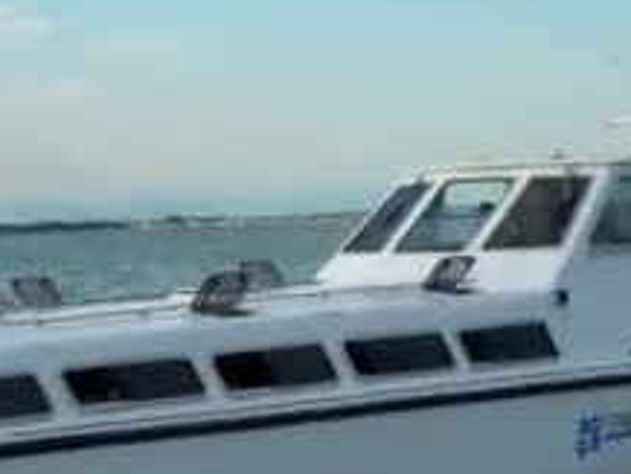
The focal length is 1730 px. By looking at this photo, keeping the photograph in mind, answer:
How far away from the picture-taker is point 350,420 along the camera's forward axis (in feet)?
37.7

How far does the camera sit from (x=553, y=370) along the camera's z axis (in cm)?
1274

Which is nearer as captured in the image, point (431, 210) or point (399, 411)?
point (399, 411)

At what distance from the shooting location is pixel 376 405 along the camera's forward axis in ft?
38.0

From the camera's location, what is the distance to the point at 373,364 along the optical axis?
39.3ft

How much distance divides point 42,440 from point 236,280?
2623 mm

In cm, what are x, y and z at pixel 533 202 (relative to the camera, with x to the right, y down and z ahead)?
(176, -28, 1426)

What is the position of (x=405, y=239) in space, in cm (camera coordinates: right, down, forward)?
(76, 3, 1481)

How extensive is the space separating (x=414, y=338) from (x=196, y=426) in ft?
7.09

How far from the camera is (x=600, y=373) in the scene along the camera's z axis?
12936 mm

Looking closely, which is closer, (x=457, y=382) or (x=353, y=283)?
(x=457, y=382)

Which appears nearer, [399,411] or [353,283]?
[399,411]

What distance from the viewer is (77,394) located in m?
10.7

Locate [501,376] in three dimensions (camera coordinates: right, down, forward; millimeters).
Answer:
(1311, 989, 12365)

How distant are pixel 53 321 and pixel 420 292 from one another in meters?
3.03

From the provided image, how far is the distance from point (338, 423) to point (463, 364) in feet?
4.34

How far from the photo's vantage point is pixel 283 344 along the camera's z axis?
11.6m

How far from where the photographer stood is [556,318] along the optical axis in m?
13.1

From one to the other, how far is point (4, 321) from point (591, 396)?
4353 mm

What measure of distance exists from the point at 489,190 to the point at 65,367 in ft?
17.0

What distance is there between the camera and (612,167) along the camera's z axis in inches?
567
